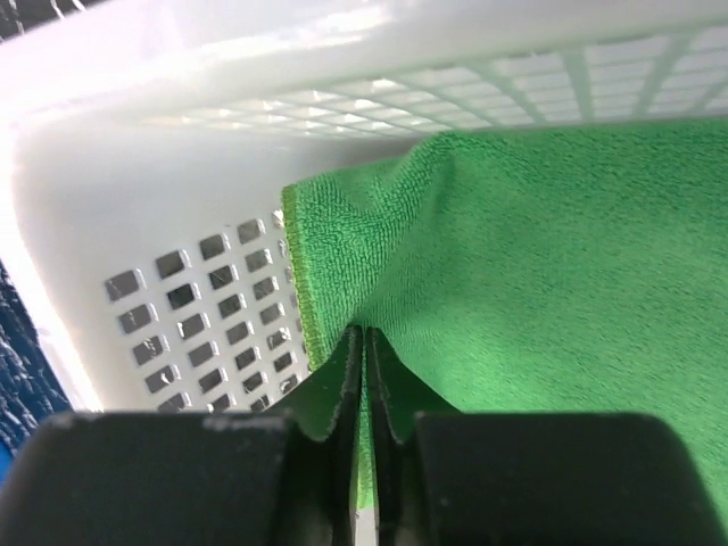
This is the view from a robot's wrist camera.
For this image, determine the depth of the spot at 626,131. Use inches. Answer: 4.2
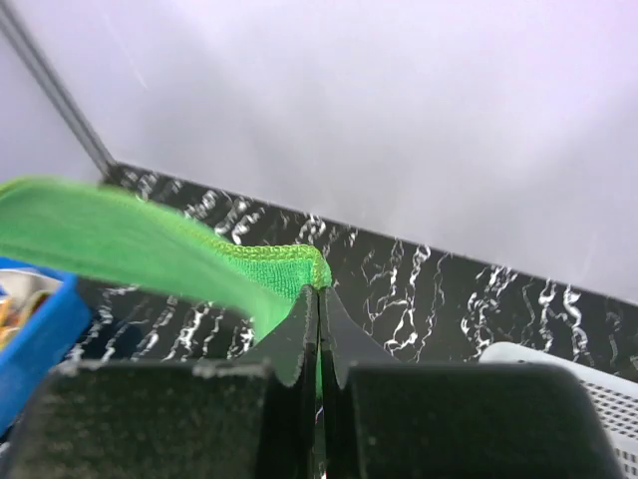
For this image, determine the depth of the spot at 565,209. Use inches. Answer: 21.7
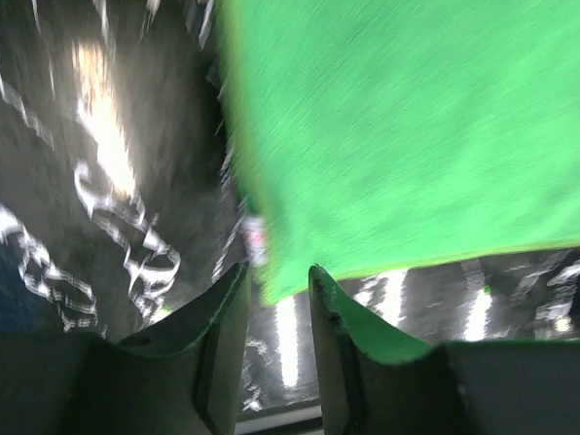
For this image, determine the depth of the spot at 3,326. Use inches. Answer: 7.5
